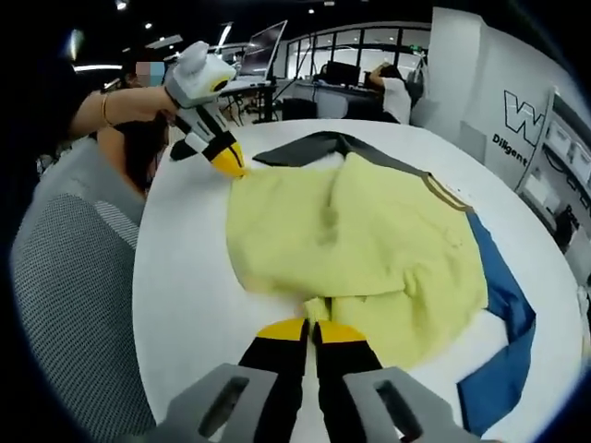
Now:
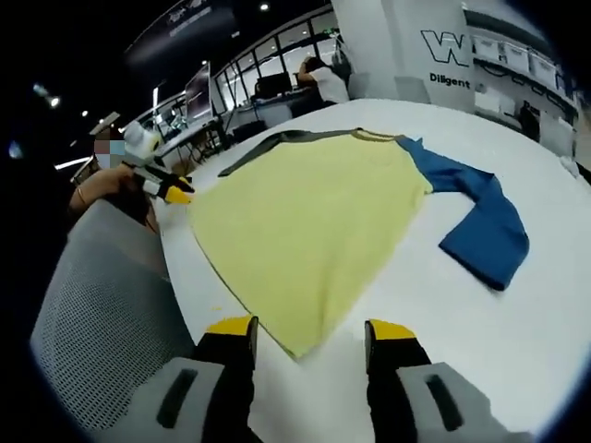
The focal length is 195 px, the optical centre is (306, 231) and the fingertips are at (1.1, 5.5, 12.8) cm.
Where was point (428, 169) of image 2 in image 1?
[492, 279]
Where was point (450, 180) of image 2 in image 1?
[503, 304]
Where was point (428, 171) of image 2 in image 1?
[491, 281]
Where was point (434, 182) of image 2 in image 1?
[491, 297]
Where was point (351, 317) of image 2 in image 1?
out of view
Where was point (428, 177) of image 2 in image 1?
[488, 289]
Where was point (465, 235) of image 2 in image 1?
[481, 381]
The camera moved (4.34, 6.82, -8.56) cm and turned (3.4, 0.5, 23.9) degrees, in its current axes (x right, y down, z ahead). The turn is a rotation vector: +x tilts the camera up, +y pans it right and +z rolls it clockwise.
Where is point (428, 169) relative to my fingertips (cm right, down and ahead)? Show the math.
Same point in image 1: (492, 279)
Lens distortion: too large to triangulate
Estimated depth ~ 24.8 cm
Right of the camera ~ 18.9 cm
Down from the camera ~ -9.6 cm
From the fingertips = (right, down, depth) - fingertips = (18.9, -9.6, 24.8) - (1.1, 5.5, 12.8) = (17.8, -15.1, 12.0) cm
If I closed now, would that point be between the fingertips? no
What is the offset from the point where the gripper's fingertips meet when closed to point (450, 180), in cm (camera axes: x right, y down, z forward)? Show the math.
Same point in image 1: (503, 304)
Lens distortion: too large to triangulate
Estimated depth ~ 21.7 cm
Right of the camera ~ 20.5 cm
Down from the camera ~ -7.3 cm
From the fingertips = (right, down, depth) - fingertips = (20.5, -7.3, 21.7) - (1.1, 5.5, 12.8) = (19.4, -12.8, 8.9) cm
If I closed now, would that point be between the fingertips? no
